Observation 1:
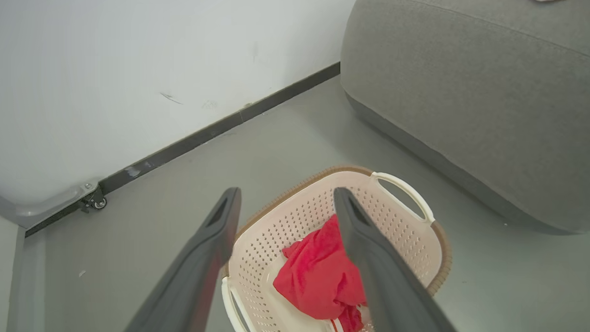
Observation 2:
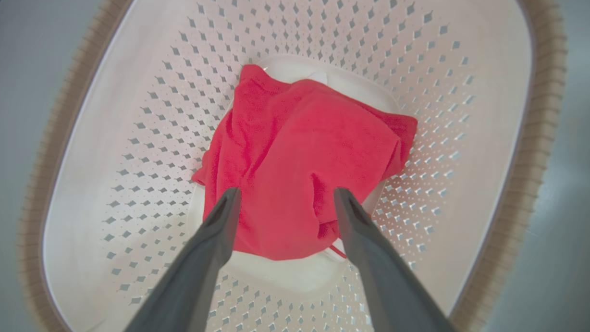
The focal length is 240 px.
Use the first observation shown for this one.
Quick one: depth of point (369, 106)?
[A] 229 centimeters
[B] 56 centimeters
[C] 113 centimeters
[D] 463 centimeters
[B] 56 centimeters
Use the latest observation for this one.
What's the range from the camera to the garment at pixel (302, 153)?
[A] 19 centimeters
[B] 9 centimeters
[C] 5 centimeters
[A] 19 centimeters
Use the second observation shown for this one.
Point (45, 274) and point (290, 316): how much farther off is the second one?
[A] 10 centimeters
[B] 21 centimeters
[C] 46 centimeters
[A] 10 centimeters
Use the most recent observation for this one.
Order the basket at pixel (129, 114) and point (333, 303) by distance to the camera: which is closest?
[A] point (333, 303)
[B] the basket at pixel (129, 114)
[B] the basket at pixel (129, 114)
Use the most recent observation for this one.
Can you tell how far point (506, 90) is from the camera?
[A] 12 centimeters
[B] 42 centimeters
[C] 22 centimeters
[A] 12 centimeters
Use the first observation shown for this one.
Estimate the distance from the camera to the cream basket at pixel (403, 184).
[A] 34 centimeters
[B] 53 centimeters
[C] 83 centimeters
[A] 34 centimeters
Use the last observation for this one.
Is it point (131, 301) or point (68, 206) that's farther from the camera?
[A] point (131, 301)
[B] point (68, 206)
[A] point (131, 301)
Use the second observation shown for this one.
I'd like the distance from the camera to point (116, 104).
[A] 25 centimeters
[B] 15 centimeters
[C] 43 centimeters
[B] 15 centimeters
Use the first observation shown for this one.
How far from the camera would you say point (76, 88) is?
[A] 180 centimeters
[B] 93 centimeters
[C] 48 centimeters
[C] 48 centimeters
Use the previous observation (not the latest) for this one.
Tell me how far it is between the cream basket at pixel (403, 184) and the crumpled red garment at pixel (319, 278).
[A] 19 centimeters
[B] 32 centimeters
[A] 19 centimeters
